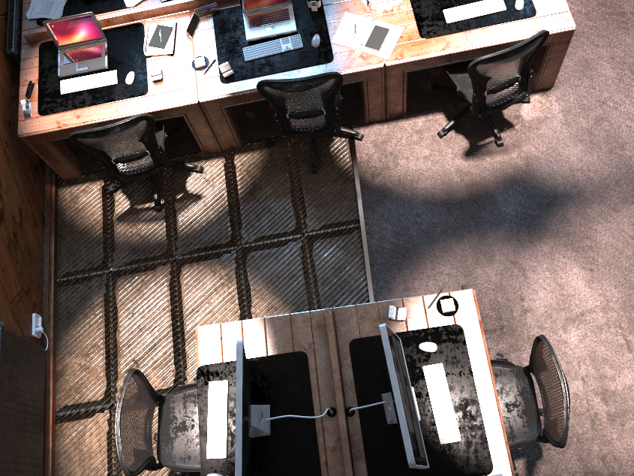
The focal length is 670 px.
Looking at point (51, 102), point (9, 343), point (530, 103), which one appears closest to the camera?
point (9, 343)

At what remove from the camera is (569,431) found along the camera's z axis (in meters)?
4.41

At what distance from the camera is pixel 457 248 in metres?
4.94

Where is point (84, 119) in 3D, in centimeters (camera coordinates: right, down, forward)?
(-171, -87, 485)

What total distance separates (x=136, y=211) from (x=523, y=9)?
333cm

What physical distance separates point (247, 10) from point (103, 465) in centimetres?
345

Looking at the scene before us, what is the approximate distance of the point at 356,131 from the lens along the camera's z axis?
5.32m

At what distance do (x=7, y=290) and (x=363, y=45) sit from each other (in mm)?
3046

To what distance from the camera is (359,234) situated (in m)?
5.08

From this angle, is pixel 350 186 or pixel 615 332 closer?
pixel 615 332

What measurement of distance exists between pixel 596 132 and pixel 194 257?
3.26 meters

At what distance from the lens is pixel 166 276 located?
5.12m

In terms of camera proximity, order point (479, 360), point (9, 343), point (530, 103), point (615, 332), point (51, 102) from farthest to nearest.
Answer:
point (530, 103) > point (51, 102) > point (615, 332) > point (9, 343) > point (479, 360)

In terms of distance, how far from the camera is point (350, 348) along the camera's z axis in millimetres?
4011

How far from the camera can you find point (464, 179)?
5.14 m

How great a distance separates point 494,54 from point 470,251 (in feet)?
4.71

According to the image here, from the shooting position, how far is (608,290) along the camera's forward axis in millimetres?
4708

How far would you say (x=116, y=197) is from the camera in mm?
5431

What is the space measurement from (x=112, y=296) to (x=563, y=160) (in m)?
3.61

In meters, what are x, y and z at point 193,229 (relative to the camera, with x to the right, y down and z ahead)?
(-0.98, -0.07, 5.25)

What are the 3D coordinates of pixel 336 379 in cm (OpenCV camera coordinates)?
(11, 82, 387)

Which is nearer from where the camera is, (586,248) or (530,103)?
(586,248)

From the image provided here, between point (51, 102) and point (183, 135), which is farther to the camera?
point (183, 135)
